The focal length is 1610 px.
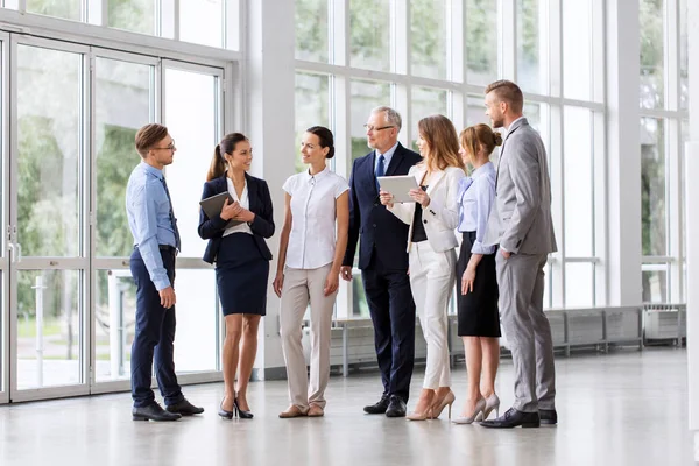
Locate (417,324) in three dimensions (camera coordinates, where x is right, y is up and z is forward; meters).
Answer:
(0.66, -0.88, 15.50)

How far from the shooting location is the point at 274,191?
13344 millimetres

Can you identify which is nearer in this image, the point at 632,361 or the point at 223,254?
the point at 223,254

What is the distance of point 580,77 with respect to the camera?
19568 millimetres

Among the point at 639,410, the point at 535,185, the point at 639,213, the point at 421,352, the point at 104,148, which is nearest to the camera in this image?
the point at 535,185

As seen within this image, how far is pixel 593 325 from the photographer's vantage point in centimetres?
1850

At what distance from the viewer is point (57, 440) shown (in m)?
8.07

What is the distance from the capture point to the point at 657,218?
809 inches

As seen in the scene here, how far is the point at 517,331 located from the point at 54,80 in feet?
15.0

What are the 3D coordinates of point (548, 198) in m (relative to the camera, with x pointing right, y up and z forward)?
(1.04, 0.18, 8.42)

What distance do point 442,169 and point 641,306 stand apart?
11.1 metres

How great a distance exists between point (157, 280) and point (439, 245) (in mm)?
1544

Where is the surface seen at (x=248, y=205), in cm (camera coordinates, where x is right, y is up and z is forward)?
(-57, 15, 906)

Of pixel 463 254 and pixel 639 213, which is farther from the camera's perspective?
pixel 639 213

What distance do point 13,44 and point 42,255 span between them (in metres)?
1.48

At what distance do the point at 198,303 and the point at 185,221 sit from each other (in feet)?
2.23

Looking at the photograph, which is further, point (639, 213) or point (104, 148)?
point (639, 213)

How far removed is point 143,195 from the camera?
8.87m

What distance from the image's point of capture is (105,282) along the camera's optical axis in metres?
11.9

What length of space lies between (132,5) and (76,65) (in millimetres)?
906

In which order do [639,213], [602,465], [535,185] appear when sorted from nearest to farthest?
1. [602,465]
2. [535,185]
3. [639,213]

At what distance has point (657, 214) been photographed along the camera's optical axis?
20.6 meters

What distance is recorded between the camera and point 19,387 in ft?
36.0
